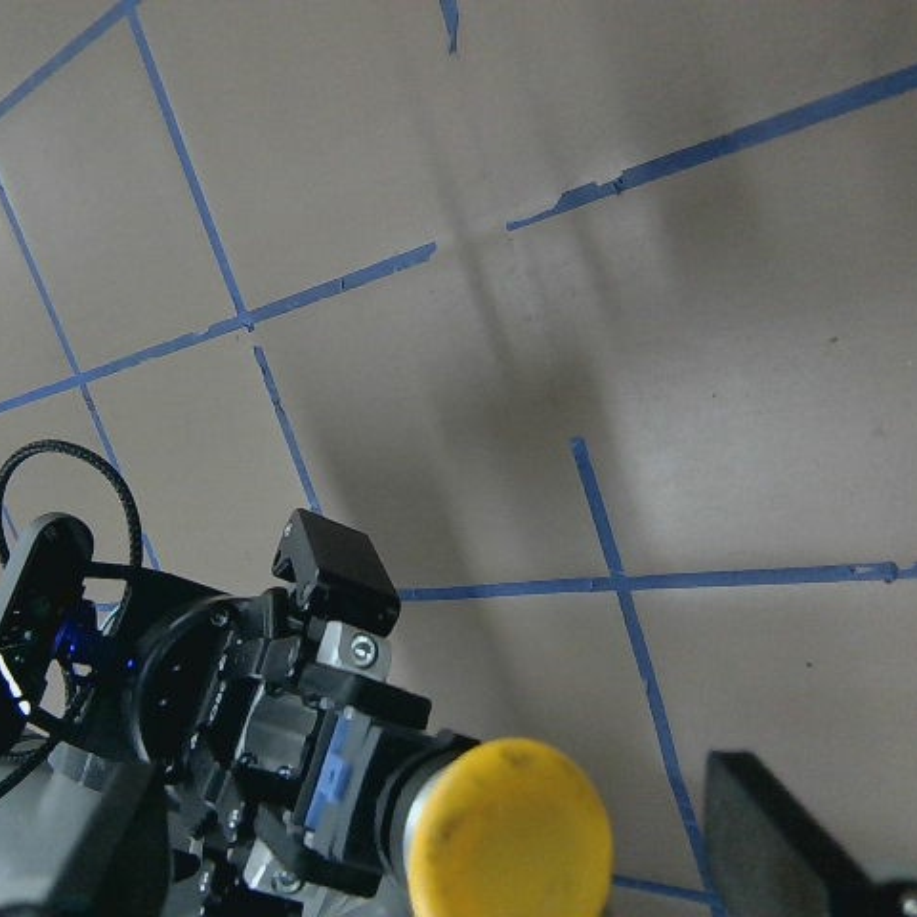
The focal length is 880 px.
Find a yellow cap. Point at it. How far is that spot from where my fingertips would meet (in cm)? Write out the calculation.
Where the fingertips would meet: at (431, 785), depth ≈ 16.0 cm
Yellow cap: at (511, 841), depth ≈ 16.0 cm
Forward = object depth - fingertip depth = 16.0 - 16.0 = 0.0 cm
Right of the fingertips ≈ 1.4 cm
Down from the fingertips ≈ 1.0 cm
Straight-line distance = √(forward² + right² + down²) = √(0.0² + 1.4² + 1.0²) = 1.7 cm
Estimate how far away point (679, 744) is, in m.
0.589
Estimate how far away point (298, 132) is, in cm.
58.9
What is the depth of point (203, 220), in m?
0.669
